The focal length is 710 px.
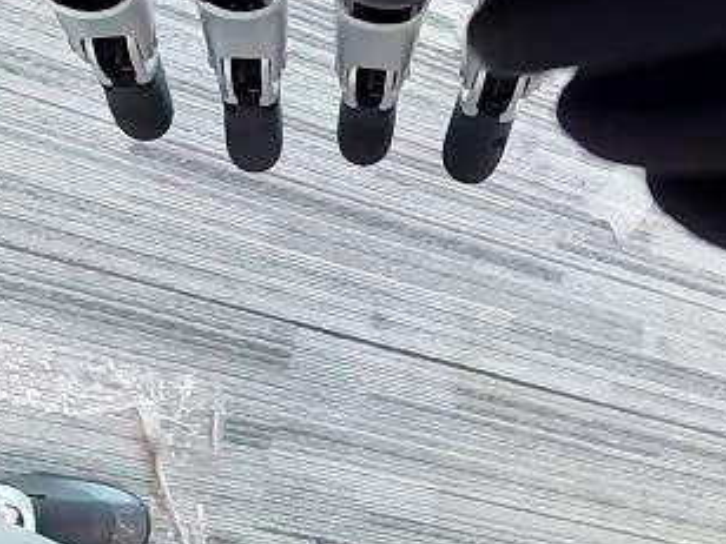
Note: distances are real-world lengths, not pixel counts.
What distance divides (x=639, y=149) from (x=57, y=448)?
23.85 inches

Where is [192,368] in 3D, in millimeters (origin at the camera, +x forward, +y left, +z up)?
(623, 147, -83)

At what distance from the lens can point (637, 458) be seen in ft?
2.41

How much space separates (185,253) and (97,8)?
0.52 meters

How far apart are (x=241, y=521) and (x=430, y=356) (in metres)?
0.22

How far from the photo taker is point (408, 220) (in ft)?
2.31

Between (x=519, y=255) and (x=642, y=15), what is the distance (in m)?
0.69

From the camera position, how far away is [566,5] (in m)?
0.06

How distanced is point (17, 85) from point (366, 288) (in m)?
0.36

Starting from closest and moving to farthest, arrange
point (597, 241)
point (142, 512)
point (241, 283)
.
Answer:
point (142, 512)
point (241, 283)
point (597, 241)

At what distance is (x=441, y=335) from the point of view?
0.69 meters

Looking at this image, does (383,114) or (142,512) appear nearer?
(383,114)

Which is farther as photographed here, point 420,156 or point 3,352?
point 420,156

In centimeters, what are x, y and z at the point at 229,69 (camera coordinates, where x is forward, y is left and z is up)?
(19.0, 3.6, 5.5)

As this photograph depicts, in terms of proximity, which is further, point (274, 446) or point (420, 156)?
point (420, 156)

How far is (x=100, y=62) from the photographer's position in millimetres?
172

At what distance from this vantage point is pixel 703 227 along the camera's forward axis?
77 mm

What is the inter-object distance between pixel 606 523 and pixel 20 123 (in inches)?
26.20

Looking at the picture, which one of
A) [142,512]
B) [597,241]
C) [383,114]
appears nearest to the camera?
[383,114]

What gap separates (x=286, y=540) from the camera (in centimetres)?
62.4

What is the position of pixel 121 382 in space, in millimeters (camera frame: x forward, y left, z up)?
(607, 202, -92)

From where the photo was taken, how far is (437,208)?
0.71 metres

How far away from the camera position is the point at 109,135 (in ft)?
2.10
